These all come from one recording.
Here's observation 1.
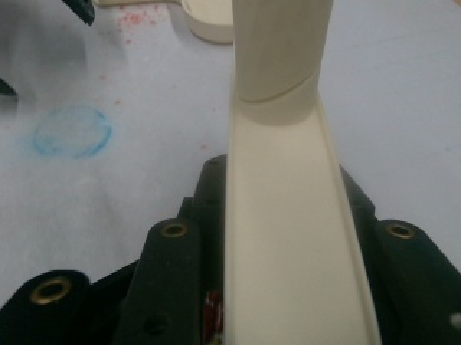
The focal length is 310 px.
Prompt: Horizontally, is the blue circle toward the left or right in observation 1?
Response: left

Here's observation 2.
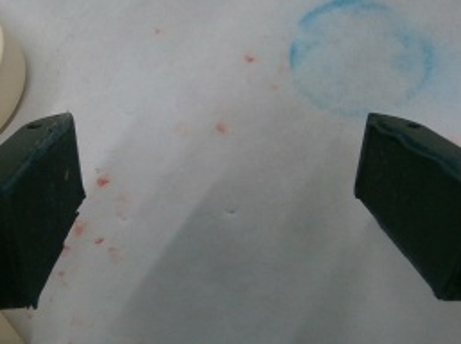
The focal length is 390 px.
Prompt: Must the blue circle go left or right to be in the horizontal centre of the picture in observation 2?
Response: left

